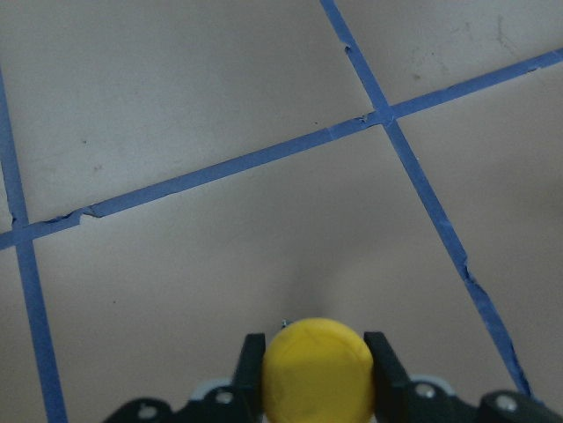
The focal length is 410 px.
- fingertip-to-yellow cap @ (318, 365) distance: 23 mm
